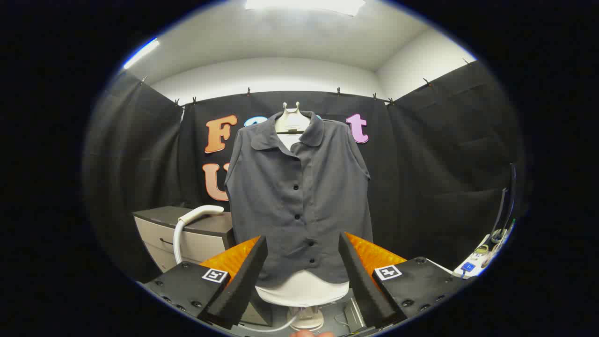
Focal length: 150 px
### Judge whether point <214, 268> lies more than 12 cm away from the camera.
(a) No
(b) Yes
(a)

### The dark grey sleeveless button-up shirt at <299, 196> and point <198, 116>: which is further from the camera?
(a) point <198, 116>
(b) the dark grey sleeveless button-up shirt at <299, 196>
(a)

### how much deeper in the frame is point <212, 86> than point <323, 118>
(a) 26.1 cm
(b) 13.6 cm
(a)

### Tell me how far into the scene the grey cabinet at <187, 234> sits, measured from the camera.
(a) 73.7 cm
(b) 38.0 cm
(b)

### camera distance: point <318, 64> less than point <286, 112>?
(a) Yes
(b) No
(b)

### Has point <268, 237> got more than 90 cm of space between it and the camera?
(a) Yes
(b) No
(b)

